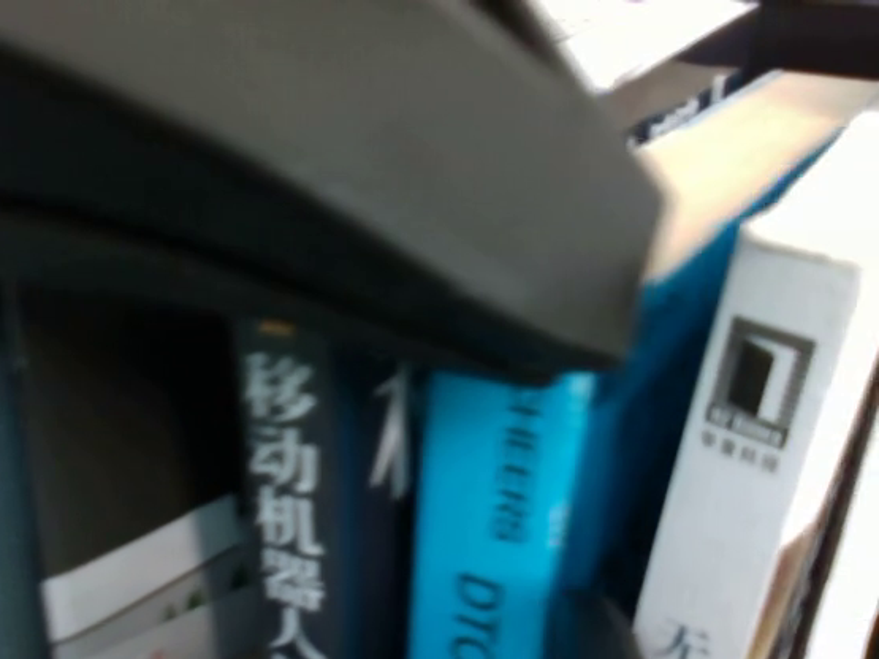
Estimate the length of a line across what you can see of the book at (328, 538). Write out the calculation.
Actual size ≈ 1.9 cm
Edge pixels: (257, 544), (409, 533)
Size in the image = √((409 − 257)² + (544 − 533)²) = 152 px
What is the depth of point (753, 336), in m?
0.095
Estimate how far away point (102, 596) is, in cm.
11.2
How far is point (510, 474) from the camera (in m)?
0.104
